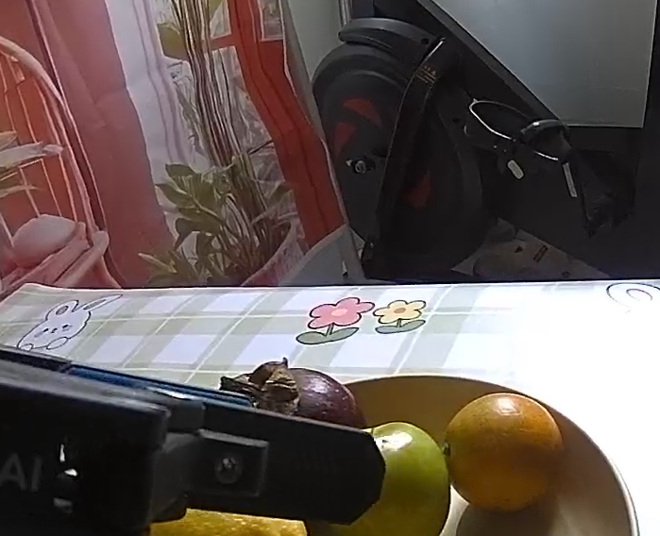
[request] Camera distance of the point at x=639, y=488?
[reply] 0.229 metres
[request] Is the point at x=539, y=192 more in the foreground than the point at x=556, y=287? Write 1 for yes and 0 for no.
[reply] 0
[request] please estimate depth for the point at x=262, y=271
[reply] 1.105 metres
